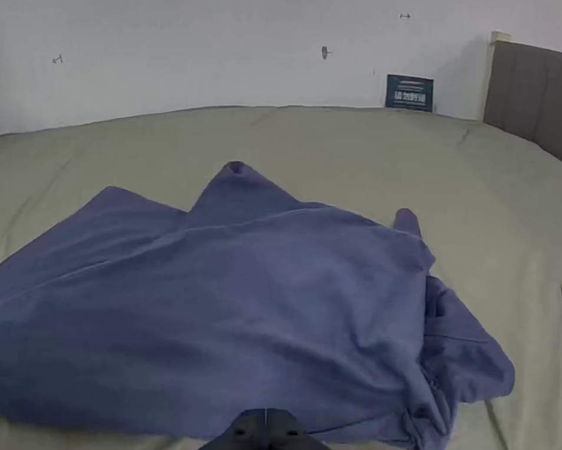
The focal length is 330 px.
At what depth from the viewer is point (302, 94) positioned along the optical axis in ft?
3.654

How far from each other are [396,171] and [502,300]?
0.315 metres

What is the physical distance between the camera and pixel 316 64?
106.2 centimetres

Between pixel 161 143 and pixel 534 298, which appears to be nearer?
pixel 534 298

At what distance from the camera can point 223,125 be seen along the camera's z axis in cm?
82.9

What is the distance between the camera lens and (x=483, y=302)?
301 mm

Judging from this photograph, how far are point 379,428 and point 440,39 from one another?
1240 millimetres

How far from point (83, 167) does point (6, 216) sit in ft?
0.660

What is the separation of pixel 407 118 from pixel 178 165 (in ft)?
2.258

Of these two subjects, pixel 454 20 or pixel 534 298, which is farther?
pixel 454 20

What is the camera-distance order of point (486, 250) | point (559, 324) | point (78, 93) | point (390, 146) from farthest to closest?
point (78, 93)
point (390, 146)
point (486, 250)
point (559, 324)

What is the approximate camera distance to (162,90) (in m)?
1.092

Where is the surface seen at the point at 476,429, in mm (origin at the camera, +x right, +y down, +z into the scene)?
(149, 146, 190)

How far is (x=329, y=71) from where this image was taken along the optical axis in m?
1.075

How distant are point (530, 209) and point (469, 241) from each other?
7.52 inches

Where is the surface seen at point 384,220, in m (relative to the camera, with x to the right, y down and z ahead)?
(0.134, -0.007, 0.421)

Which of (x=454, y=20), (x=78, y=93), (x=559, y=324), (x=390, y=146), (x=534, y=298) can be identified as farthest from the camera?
(x=78, y=93)

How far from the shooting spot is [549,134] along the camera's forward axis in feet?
2.215

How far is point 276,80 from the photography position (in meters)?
1.090

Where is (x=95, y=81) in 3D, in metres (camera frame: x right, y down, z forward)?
(-0.677, -0.552, 1.059)

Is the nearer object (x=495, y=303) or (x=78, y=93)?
(x=495, y=303)

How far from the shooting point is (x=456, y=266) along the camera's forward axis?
1.139 feet

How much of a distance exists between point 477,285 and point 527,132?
74.1 cm
